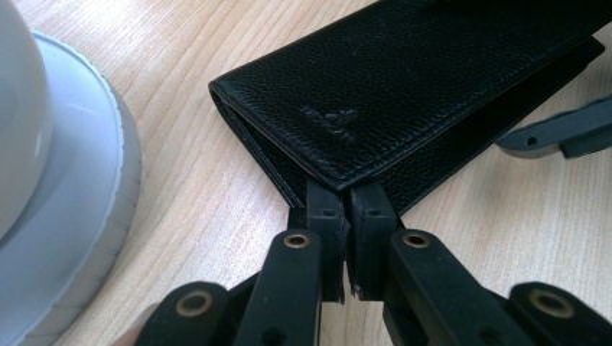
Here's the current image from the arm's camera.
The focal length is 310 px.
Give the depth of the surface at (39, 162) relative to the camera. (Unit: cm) 9.5
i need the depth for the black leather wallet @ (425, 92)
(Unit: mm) 101
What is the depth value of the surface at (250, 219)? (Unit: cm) 13.1
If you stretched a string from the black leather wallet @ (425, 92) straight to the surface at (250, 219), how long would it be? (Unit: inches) 3.2
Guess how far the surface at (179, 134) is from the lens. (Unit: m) 0.146
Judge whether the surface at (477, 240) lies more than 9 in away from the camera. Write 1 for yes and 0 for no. 0
